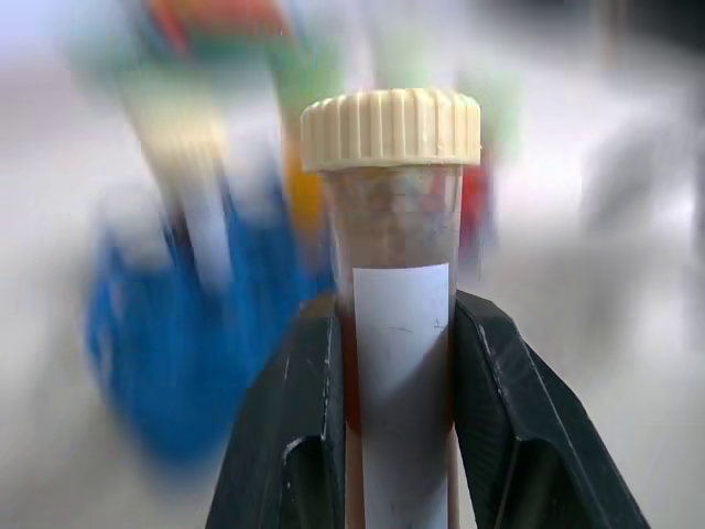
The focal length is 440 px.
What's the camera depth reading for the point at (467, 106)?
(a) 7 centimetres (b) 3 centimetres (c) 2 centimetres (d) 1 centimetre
(a)
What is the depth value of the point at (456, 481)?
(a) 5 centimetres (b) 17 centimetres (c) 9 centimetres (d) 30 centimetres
(c)
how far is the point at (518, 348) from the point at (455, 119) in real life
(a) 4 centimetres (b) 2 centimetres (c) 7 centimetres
(a)
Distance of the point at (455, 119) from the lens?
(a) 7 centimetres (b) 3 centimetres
(a)
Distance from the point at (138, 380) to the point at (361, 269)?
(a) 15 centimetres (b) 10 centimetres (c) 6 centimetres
(a)
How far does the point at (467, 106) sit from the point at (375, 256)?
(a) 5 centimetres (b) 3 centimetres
(b)
